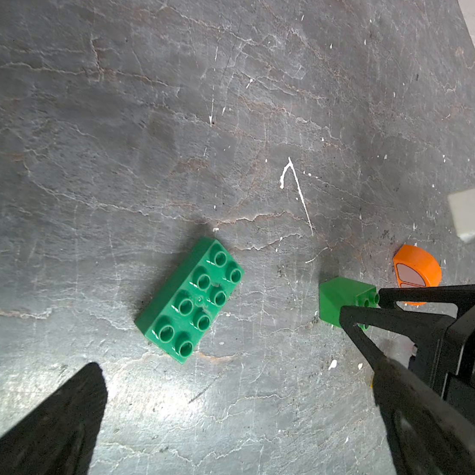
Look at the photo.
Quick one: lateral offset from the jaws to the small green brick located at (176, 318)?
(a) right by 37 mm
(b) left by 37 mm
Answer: (b) left by 37 mm
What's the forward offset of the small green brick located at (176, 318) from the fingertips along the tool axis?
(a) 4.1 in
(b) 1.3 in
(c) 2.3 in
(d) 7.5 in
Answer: (c) 2.3 in
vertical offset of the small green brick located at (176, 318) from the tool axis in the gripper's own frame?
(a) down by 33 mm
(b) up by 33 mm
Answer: (a) down by 33 mm
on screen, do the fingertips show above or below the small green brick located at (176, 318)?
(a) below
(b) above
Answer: (a) below
